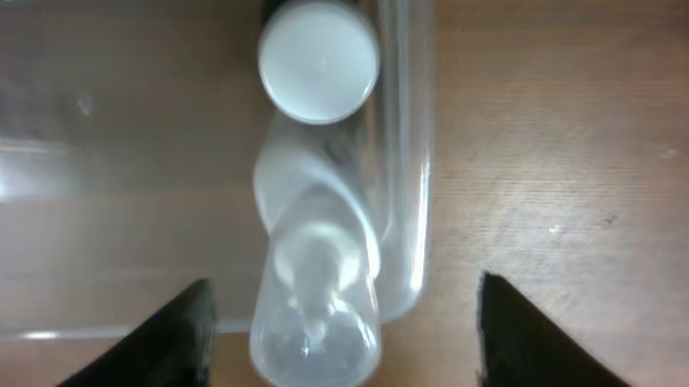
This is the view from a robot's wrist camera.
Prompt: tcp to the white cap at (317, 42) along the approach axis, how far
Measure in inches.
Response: 1.3 inches ahead.

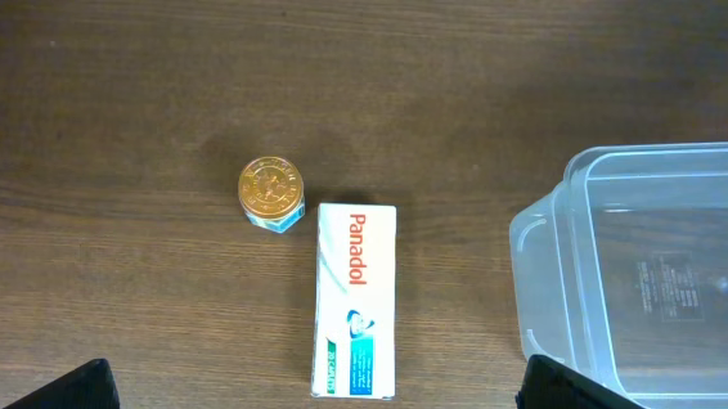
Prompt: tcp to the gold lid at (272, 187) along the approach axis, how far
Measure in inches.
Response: 6.6 inches ahead.

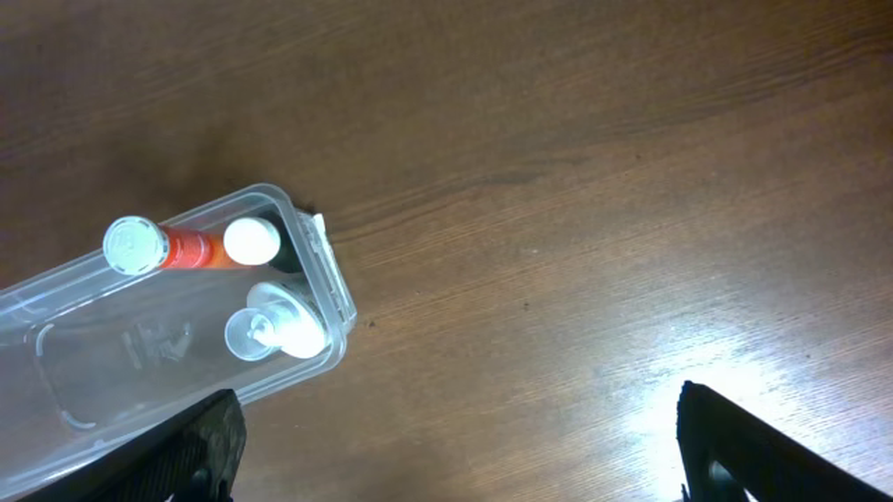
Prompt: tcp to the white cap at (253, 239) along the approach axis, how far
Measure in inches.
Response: 7.3 inches ahead.

